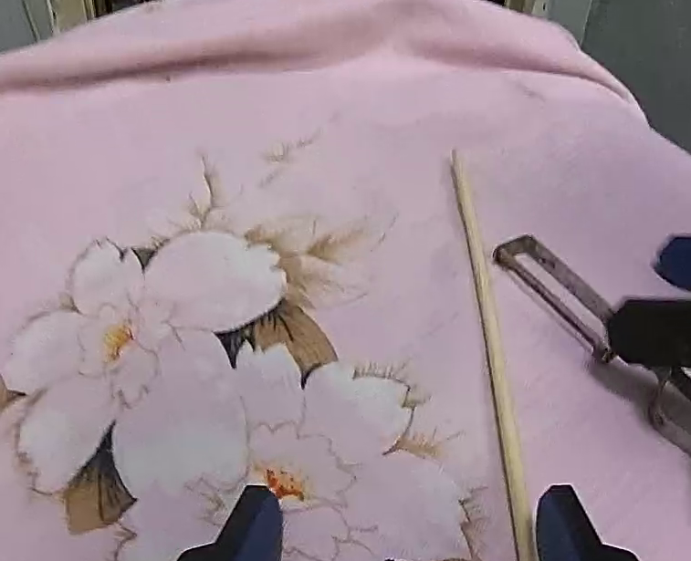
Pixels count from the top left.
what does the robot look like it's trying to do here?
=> It looks like it's lining up its open gripper to pick up the thin wooden stick.
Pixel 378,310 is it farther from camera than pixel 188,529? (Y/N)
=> Y
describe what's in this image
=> A gripper with two dark fingers is over a cloth with a large flower print, with a pale wooden stick and a peeler with a dark handle lying on it.
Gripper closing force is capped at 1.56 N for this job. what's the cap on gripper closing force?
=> 1.56 N
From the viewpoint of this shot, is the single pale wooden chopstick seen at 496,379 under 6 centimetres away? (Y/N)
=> N
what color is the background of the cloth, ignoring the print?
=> The cloth's background is light pink.
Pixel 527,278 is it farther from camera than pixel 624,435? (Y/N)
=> Y
